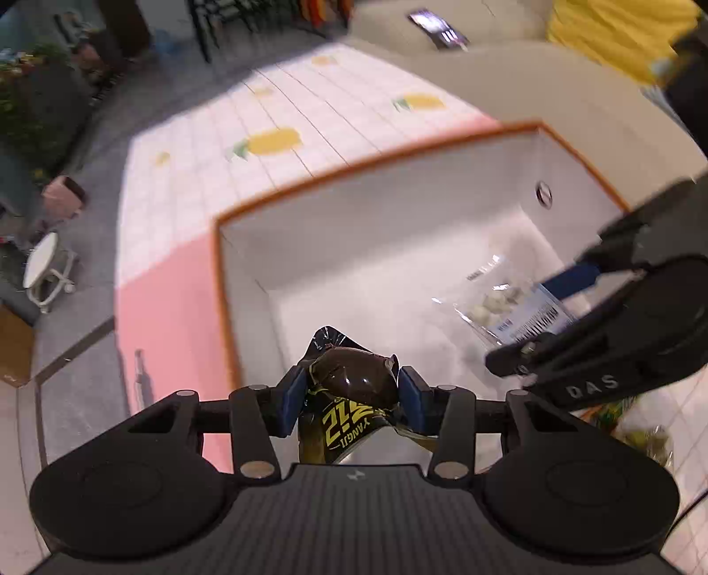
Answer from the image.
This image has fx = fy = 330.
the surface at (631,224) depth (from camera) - 4.7 inches
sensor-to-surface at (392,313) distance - 11.2 inches
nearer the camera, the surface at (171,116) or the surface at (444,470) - the surface at (444,470)
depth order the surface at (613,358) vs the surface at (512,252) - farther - the surface at (512,252)
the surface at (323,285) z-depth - 12.1 inches
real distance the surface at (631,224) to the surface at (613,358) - 3.9 inches
